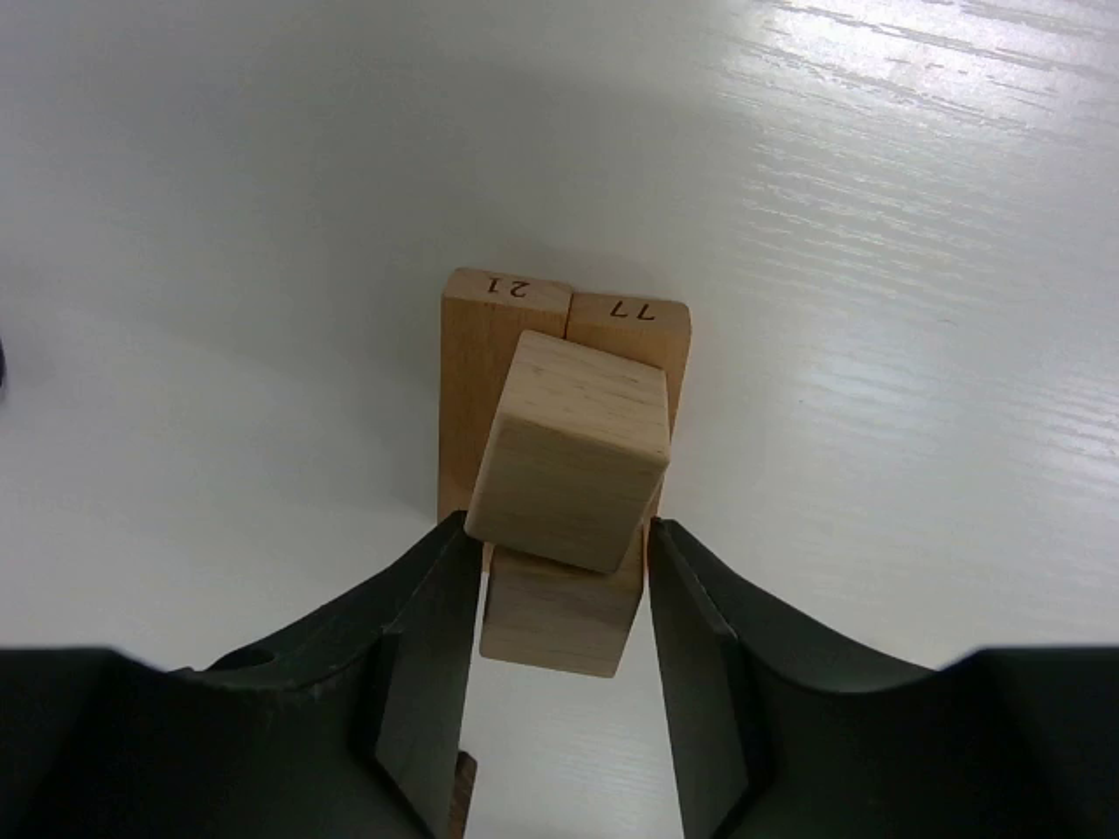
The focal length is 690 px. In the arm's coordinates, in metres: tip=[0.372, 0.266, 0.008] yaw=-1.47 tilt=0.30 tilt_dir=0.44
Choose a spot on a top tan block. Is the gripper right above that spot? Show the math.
Top tan block: pixel (569, 469)
Going straight down, the gripper lands at: (559, 527)
Offset right in the picture ≈ 0.004 m
Offset up in the picture ≈ 0.031 m
Picture right, in the arm's axes = (cos(yaw), sin(yaw)) = (cos(-1.47), sin(-1.47)) = (0.101, -0.995)
Picture up, in the arm's axes = (-sin(yaw), cos(yaw)) = (0.995, 0.101)
Move = offset right × picture right + offset up × picture up = 0.004 × (0.101, -0.995) + 0.031 × (0.995, 0.101) = (0.031, -0.001) m
Target = tip + move = (0.372, 0.266) + (0.031, -0.001) = (0.403, 0.265) m
Length of the move = √(0.031² + (-0.001)²) = 0.031 m
Lined up (within 0.02 m)? 0.031 ≥ 0.02, so no
